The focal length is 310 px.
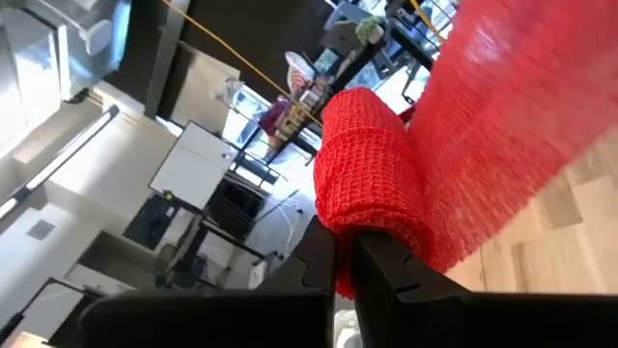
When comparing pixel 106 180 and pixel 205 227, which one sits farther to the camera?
pixel 106 180

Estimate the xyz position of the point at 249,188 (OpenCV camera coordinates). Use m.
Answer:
(-1.009, 0.191, 5.073)

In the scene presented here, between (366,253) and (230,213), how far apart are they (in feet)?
16.86

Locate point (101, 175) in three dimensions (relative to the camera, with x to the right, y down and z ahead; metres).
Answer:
(-2.763, -0.023, 4.067)

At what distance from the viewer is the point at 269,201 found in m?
5.21

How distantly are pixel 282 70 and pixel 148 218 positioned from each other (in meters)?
2.15

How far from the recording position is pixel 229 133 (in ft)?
14.56

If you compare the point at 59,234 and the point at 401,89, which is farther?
the point at 59,234

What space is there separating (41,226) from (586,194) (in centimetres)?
512.7

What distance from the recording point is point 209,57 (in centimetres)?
366.9

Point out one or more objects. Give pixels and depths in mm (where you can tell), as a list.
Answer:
- bandage (359, 224): 90 mm
- thick wad (372, 185)

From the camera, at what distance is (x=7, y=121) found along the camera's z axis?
2.87m

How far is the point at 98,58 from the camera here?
3426 mm

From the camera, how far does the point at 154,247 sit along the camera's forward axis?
10.349 ft

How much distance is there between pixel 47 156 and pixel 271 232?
2836 millimetres

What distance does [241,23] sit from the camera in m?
3.31

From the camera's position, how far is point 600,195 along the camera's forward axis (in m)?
0.37
